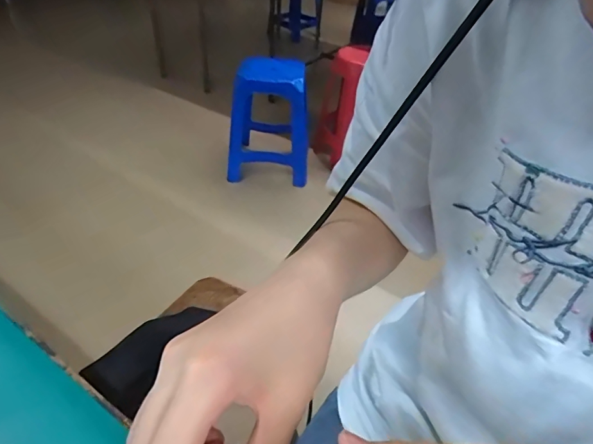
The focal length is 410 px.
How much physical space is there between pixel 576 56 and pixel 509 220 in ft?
0.294

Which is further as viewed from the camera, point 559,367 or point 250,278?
point 250,278

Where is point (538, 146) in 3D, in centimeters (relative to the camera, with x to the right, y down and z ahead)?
(12.6, -3.9, 21.3)

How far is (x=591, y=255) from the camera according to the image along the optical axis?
21.2 cm

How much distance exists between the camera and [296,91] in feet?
4.895

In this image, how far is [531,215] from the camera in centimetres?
22.6

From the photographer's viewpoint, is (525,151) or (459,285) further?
(459,285)

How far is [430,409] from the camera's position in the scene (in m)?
0.358

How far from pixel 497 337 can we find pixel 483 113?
0.155 meters

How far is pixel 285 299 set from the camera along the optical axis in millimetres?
221

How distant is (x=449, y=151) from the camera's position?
0.266m

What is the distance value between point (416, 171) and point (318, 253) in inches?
3.82

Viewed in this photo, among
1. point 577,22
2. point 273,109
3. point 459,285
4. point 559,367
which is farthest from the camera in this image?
point 273,109

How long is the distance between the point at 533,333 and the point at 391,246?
13.6cm

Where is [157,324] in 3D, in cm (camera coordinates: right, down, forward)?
(-20.6, 15.3, 60.6)

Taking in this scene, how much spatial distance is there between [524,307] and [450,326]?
10.2 centimetres

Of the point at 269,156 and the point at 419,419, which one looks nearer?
the point at 419,419

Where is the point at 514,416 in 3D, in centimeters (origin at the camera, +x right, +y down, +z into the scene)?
(14.7, 13.1, 27.5)

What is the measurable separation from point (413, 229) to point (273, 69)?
1.274 m

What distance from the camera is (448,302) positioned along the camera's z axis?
0.340m

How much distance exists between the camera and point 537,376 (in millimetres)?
255

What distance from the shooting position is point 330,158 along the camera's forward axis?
1890 millimetres

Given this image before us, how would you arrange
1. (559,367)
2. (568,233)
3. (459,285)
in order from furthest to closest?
1. (459,285)
2. (559,367)
3. (568,233)
